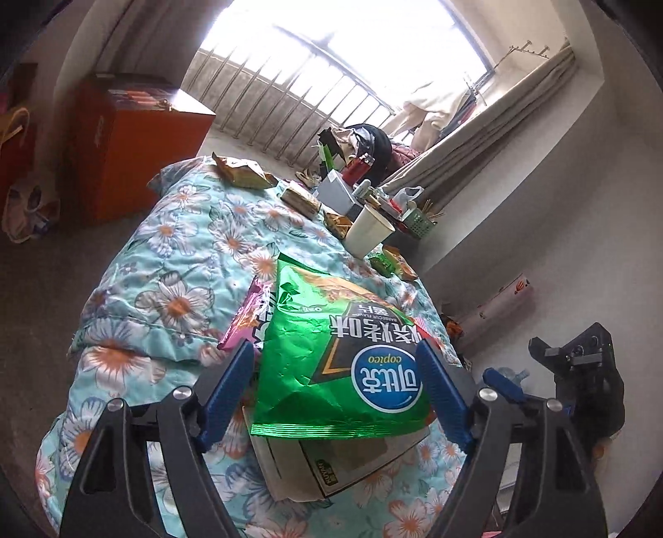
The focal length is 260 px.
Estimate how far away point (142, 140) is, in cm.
53.1
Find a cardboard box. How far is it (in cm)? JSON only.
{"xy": [332, 464], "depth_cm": 15.7}
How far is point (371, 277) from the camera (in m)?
0.446
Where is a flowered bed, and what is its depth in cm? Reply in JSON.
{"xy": [166, 290], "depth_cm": 18.4}
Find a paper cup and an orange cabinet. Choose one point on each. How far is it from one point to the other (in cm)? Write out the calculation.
Paper cup: at (367, 236), depth ≈ 44.6 cm
Orange cabinet: at (133, 141), depth ≈ 50.3 cm
Gap across the image ≈ 73.7 cm
Depth gap = 50.3 − 44.6 = 5.7 cm
Straight-line distance = √(gap across the image² + depth gap²) = √(73.7² + 5.7²) = 73.9 cm
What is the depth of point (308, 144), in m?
2.090
